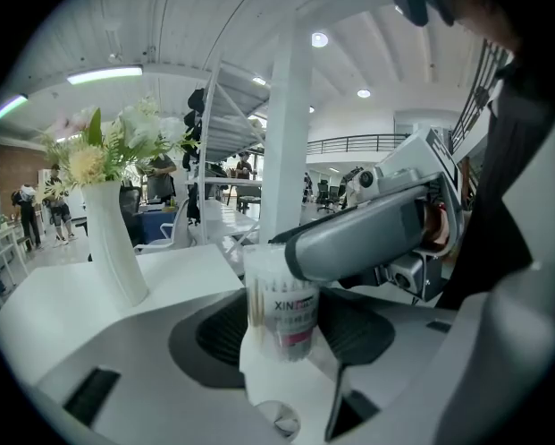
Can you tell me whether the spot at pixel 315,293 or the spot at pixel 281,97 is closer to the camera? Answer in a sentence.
Depth-wise, of the spot at pixel 315,293 and the spot at pixel 281,97, the nearer is the spot at pixel 315,293.
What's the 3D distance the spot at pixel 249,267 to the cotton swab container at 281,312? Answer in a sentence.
The Euclidean distance from the spot at pixel 249,267 to the cotton swab container at 281,312 measures 3.3 cm.
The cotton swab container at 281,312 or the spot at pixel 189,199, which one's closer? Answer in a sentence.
In this photo, of the spot at pixel 189,199 and the cotton swab container at 281,312, the one closer to the camera is the cotton swab container at 281,312.
